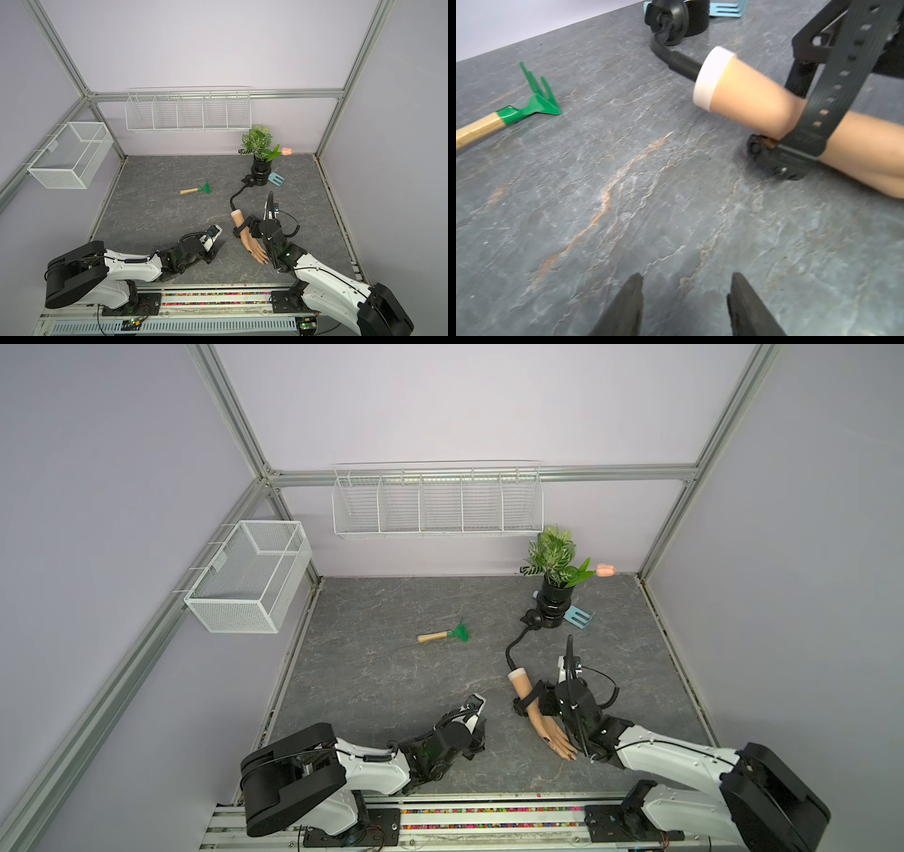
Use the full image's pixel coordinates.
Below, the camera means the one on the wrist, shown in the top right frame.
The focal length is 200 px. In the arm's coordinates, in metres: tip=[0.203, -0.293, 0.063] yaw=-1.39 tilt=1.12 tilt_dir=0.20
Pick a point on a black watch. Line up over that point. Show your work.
Black watch: pixel (778, 158)
Spot straight below the gripper: (685, 300)
Gap right in the picture ≈ 0.073 m
Gap up in the picture ≈ 0.081 m
Picture right, in the arm's axes = (cos(yaw), sin(yaw)) = (cos(-1.39), sin(-1.39)) = (0.180, -0.984)
Picture up, in the arm's axes = (-sin(yaw), cos(yaw)) = (0.984, 0.180)
Move = gap right * picture right + gap up * picture up = 0.073 * (0.180, -0.984) + 0.081 * (0.984, 0.180) = (0.093, -0.057) m
New position = tip + move = (0.203, -0.293) + (0.093, -0.057) = (0.296, -0.350) m
Length of the move = sqrt(0.093^2 + (-0.057)^2) = 0.109 m
Already lined up (within 0.02 m)? 0.109 >= 0.02, so no
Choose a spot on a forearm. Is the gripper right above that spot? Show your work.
Forearm: pixel (748, 91)
Spot straight below the gripper: (685, 300)
Gap right in the picture ≈ 0.051 m
Gap up in the picture ≈ 0.118 m
Picture right, in the arm's axes = (cos(yaw), sin(yaw)) = (cos(-1.39), sin(-1.39)) = (0.180, -0.984)
Picture up, in the arm's axes = (-sin(yaw), cos(yaw)) = (0.984, 0.180)
Move = gap right * picture right + gap up * picture up = 0.051 * (0.180, -0.984) + 0.118 * (0.984, 0.180) = (0.125, -0.029) m
New position = tip + move = (0.203, -0.293) + (0.125, -0.029) = (0.328, -0.322) m
Length of the move = sqrt(0.125^2 + (-0.029)^2) = 0.128 m
Lined up (within 0.02 m)? 0.128 >= 0.02, so no
